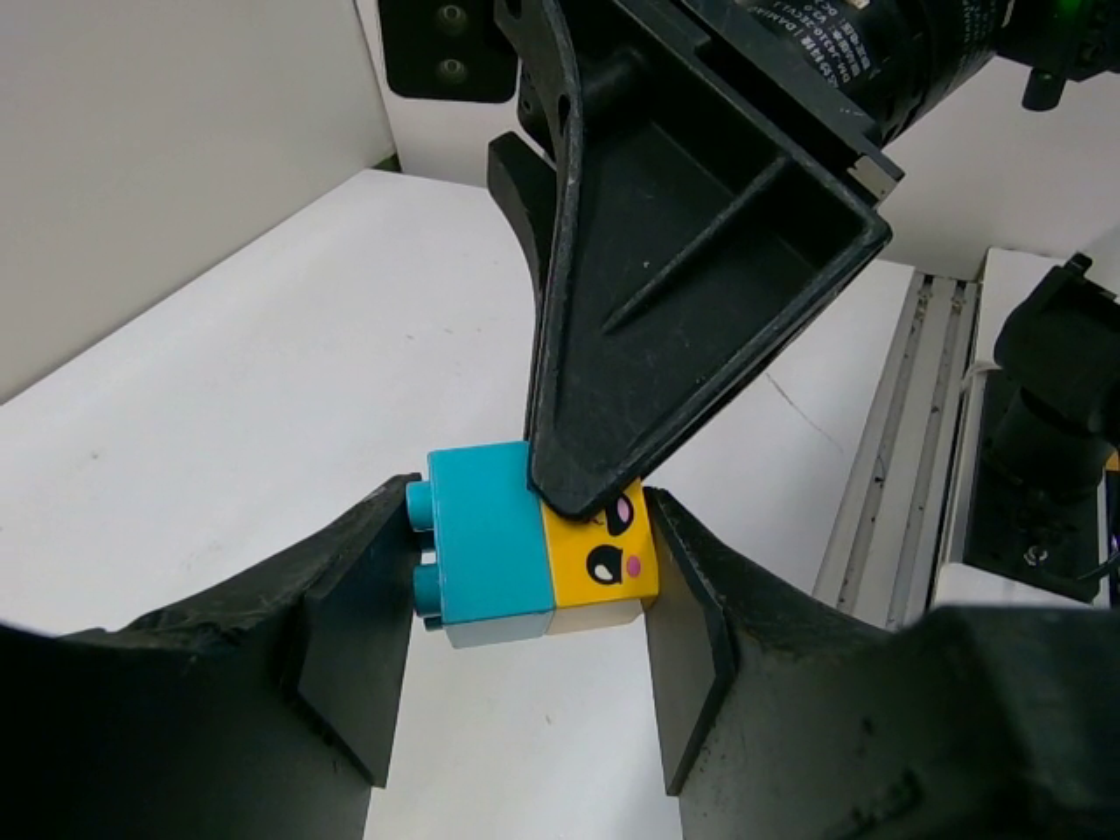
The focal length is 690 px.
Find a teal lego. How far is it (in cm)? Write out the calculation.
Location: (483, 590)
Edge pixels: (465, 449), (490, 643)
Span in the image = √((490 - 465)² + (643 - 449)²) = 196 px
Actual span ≈ 3.5 cm
Depth = focal length × actual span / span in the image = 690 × 3.5 / 196 = 12.3 cm
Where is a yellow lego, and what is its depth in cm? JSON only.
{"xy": [601, 559], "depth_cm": 12.0}
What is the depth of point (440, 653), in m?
0.412
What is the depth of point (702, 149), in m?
0.142
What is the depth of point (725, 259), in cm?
13.7
